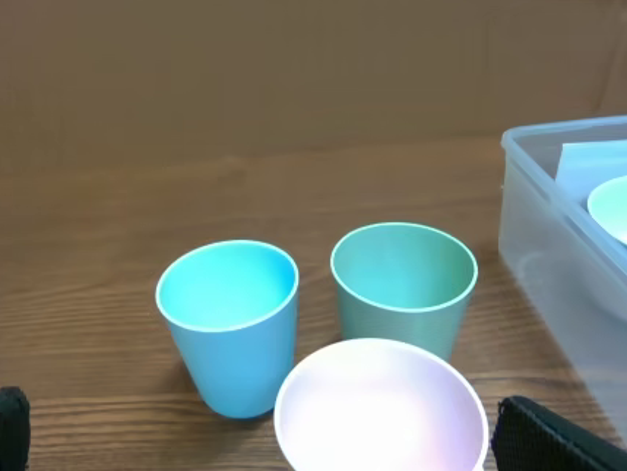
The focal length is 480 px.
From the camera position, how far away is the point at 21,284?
1.282 feet

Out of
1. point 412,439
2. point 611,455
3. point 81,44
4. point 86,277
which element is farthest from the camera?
point 81,44

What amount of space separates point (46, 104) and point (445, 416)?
55.8 cm

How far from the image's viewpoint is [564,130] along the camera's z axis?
35.4 centimetres

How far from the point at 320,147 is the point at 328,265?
0.25 m

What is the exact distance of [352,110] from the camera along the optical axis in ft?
1.90

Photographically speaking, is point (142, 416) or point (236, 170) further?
point (236, 170)

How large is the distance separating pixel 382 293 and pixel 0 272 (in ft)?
1.13

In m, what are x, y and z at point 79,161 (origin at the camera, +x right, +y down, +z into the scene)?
(-0.301, -0.095, 0.584)

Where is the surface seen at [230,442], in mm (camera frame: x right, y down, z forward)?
(-47, 116, 259)

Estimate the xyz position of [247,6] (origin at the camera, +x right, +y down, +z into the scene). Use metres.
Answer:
(-0.072, -0.245, 0.507)

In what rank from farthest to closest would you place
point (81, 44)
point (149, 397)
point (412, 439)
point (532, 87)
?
point (532, 87)
point (81, 44)
point (149, 397)
point (412, 439)

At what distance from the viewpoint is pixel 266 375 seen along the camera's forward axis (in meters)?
0.25

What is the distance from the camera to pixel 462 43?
21.71 inches

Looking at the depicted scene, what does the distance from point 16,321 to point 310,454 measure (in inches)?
10.80

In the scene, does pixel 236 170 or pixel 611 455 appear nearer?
pixel 611 455

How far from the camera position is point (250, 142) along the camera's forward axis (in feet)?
1.93

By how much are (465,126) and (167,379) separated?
473mm

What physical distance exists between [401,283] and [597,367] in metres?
0.11

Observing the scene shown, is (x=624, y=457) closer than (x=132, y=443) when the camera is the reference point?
Yes

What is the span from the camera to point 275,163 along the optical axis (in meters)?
0.57

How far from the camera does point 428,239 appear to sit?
0.28 meters

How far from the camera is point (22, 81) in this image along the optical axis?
526 millimetres
